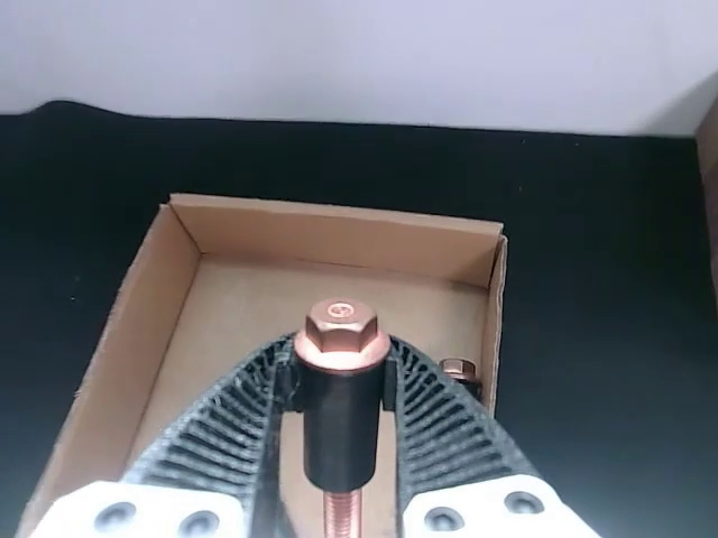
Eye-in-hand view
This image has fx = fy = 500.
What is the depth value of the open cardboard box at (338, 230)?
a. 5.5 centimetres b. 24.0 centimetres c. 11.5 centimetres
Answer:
b.
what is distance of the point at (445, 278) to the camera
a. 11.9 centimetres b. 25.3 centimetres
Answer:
b.
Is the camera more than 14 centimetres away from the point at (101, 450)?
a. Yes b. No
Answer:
a.
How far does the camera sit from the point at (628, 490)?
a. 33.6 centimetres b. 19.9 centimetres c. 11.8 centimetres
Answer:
b.
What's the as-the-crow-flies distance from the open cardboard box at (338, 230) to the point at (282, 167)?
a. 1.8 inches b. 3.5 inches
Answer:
b.
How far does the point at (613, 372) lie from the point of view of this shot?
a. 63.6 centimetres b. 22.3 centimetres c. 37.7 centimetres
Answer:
b.
